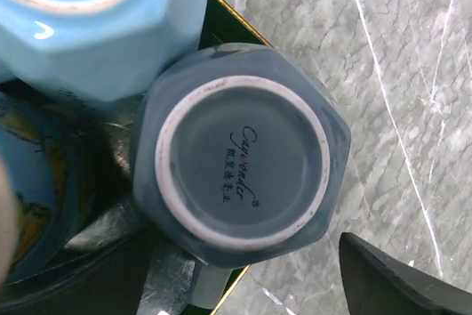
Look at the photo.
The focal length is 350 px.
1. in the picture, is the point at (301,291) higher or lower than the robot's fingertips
lower
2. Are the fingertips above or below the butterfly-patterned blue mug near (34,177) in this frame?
below
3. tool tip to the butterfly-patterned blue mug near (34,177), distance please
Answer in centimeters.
8.0 cm
